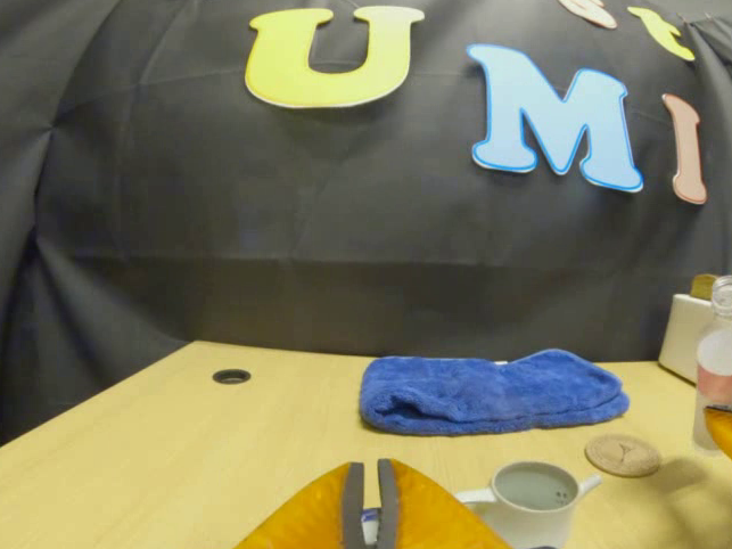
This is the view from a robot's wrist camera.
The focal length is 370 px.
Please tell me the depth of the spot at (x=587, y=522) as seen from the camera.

Roughly 7.4 inches from the viewpoint.

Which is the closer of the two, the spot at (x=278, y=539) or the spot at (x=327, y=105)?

That would be the spot at (x=278, y=539).

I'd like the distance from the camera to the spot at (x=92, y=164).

21.6 inches.

